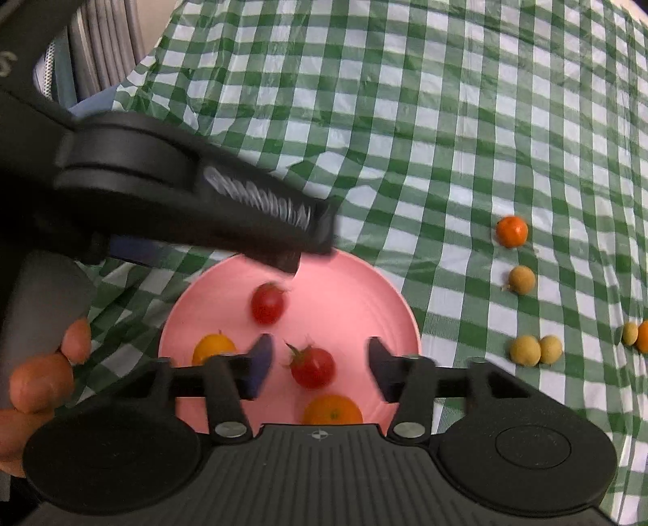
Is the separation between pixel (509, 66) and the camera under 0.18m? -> No.
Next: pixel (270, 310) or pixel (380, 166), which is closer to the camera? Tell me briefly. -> Pixel (270, 310) sits closer.
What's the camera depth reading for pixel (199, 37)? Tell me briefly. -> 0.359m.
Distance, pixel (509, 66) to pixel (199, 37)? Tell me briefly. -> Just about 0.498m.
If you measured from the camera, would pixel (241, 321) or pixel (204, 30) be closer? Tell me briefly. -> Pixel (241, 321).
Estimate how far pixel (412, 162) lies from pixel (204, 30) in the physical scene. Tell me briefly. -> They're about 0.409m apart.
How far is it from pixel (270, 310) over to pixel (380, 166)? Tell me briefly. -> Approximately 0.268m.
